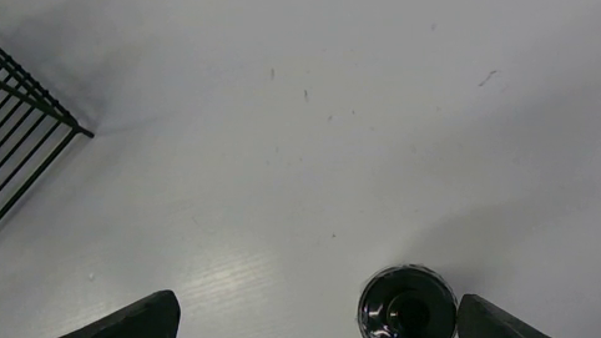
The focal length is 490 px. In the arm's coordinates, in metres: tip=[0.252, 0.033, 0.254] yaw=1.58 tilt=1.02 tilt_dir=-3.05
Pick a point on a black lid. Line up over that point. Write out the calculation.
Black lid: pixel (407, 304)
Going straight down, the gripper lands at: (360, 307)
Error right in the image ≈ 0.027 m
Error up in the image ≈ 0.001 m
Image right, in the arm's axes = (cos(yaw), sin(yaw)) = (cos(1.58), sin(1.58)) = (-0.009, 1.000)
Image up, in the arm's axes = (-sin(yaw), cos(yaw)) = (-1.000, -0.009)
Move = error right × image right + error up × image up = 0.027 × (-0.009, 1.000) + 0.001 × (-1.000, -0.009) = (-0.001, 0.027) m
Goal = tip + move = (0.252, 0.033) + (-0.001, 0.027) = (0.251, 0.060) m
Length of the move = √((-0.001)² + 0.027²) = 0.027 m
Lined up before moving (within 0.02 m)? 0.027 ≥ 0.02, so no
